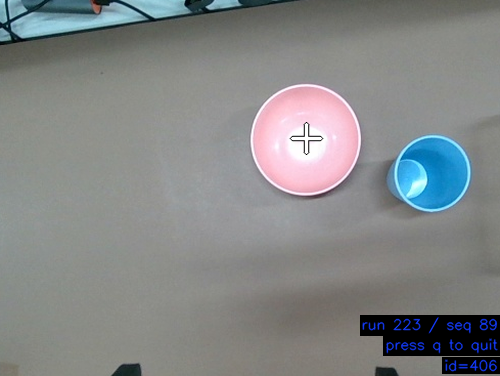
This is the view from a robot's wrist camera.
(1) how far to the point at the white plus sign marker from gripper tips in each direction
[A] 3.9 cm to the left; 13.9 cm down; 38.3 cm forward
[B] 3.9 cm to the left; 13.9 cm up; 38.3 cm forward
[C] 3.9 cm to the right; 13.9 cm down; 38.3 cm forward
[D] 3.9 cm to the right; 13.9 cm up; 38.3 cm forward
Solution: [D]
